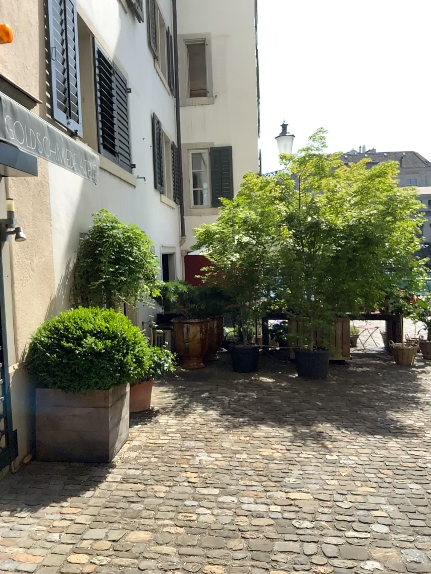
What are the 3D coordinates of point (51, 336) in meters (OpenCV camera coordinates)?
(-1.23, 0.38, 3.59)

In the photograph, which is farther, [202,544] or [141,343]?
[141,343]

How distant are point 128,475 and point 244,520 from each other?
970 mm

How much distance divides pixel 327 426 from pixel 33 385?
106 inches

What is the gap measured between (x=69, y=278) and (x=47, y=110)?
1.54 meters

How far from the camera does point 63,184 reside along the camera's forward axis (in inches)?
177

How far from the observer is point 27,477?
130 inches

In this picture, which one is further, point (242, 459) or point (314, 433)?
point (314, 433)

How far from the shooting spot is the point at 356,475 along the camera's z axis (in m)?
3.38

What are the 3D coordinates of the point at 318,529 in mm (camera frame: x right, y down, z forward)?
(567, 1351, 2666)

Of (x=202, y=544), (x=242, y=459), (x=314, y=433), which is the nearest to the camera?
(x=202, y=544)

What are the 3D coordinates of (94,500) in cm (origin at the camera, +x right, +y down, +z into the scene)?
(-75, 133, 297)

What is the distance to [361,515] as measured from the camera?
2814 mm

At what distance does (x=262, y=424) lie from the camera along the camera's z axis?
4.65 m

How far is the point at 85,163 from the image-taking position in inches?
115

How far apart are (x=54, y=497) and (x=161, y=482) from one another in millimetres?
685

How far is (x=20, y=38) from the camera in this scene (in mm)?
3717

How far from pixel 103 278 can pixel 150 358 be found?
4.06 feet

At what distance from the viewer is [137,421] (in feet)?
15.2

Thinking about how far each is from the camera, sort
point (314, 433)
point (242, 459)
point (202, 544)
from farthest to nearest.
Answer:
point (314, 433)
point (242, 459)
point (202, 544)

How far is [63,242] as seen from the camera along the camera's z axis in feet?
14.6

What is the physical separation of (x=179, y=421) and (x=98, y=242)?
1923 millimetres
